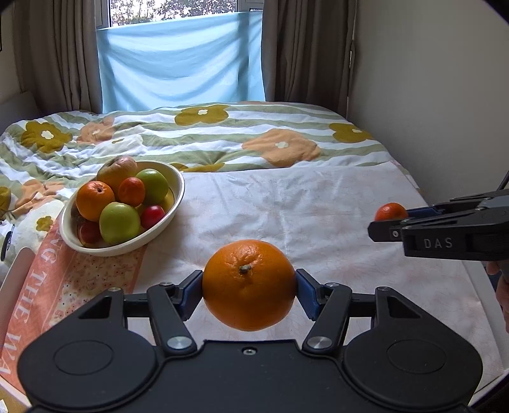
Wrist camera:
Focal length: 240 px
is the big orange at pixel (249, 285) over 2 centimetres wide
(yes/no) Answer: Yes.
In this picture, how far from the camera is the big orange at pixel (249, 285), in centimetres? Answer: 12.1
